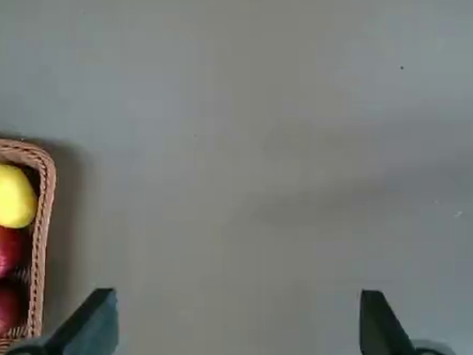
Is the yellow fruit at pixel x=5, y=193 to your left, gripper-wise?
Yes
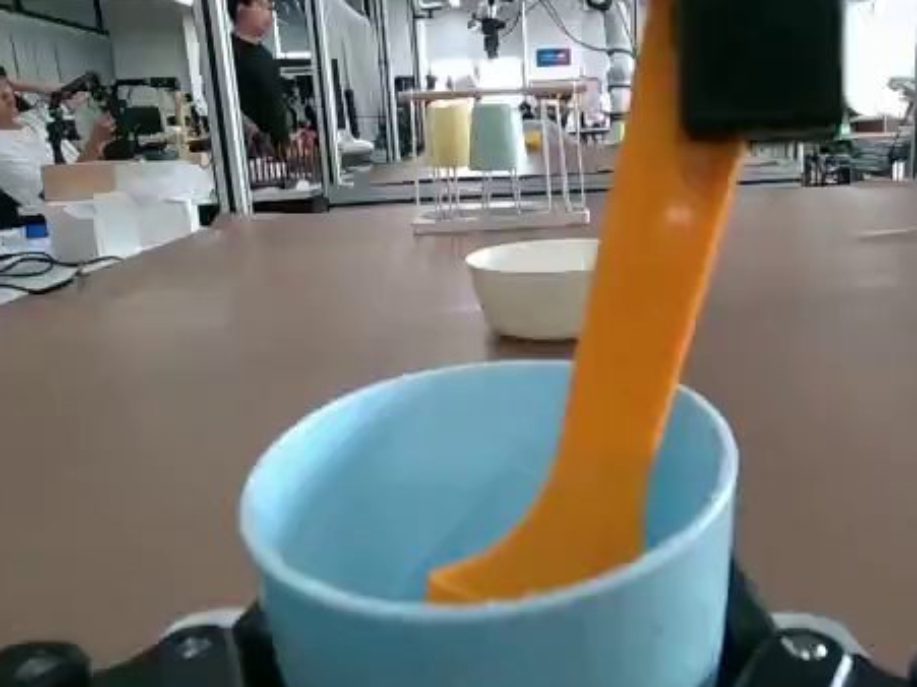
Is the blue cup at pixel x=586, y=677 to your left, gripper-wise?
No
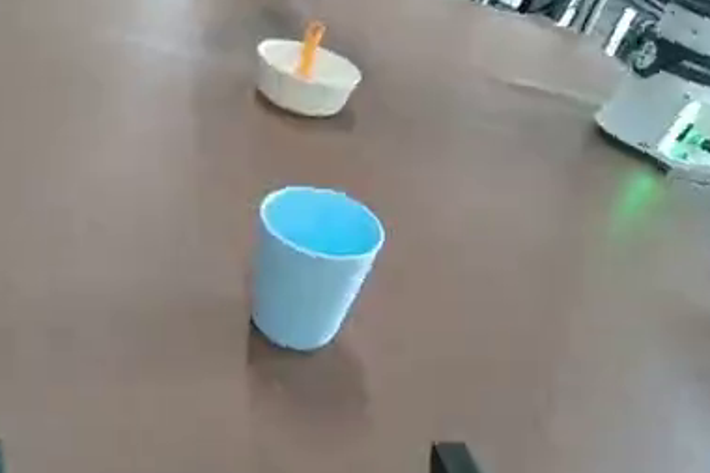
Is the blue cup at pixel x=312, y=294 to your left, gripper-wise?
No
